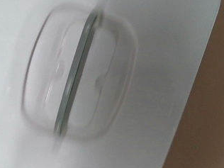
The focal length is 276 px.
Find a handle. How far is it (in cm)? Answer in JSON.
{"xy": [77, 75], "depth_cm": 26.5}
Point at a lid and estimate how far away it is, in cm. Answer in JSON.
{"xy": [144, 79], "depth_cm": 27.9}
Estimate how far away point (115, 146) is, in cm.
28.8
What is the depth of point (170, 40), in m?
0.275
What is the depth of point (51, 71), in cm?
26.0
